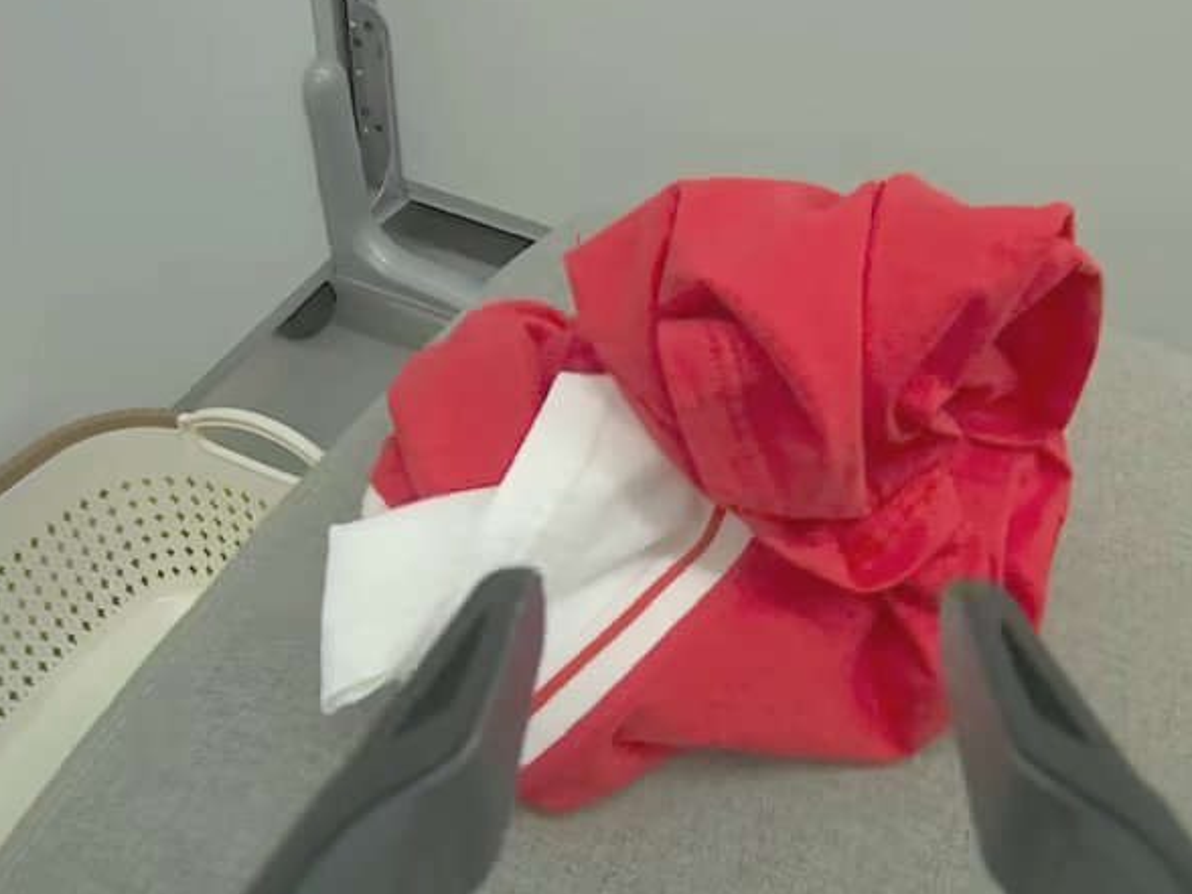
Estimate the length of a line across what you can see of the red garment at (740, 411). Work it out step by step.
True size ≈ 15.6 cm
Edge pixels: (706, 180), (793, 756)
Apparent size = √((793 - 706)² + (756 - 180)²) = 583 px
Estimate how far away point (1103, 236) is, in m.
0.797
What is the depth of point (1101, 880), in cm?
7.3
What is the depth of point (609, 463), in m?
0.259
